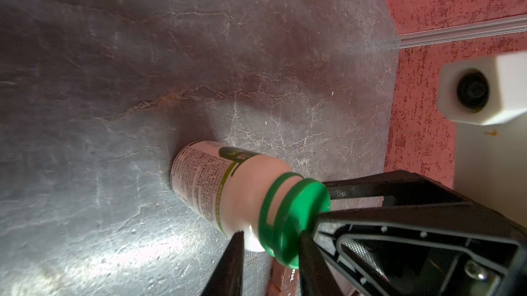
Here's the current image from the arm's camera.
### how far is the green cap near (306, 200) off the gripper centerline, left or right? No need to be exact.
Right by 2 centimeters

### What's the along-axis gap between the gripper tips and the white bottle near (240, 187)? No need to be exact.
2 centimeters

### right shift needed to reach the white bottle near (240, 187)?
No

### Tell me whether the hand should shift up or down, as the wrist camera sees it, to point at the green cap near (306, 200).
Up

